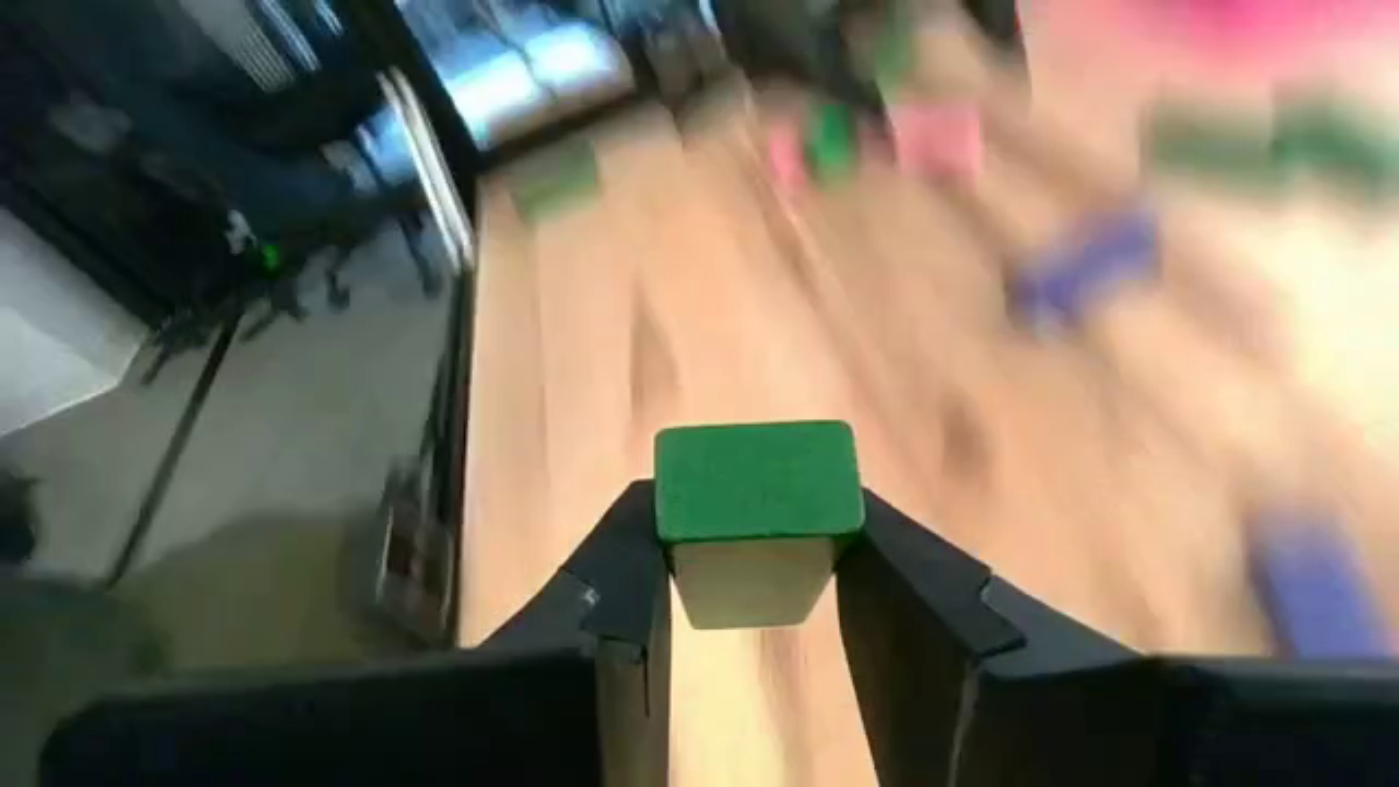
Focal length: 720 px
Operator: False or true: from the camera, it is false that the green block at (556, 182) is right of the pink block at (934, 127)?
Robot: true
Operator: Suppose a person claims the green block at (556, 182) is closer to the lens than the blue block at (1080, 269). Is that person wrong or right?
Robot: wrong
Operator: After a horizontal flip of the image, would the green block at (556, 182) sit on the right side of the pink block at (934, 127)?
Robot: yes
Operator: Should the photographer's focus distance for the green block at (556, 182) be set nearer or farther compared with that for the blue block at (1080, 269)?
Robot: farther
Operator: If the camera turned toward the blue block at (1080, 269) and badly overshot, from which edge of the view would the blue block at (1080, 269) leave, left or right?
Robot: left
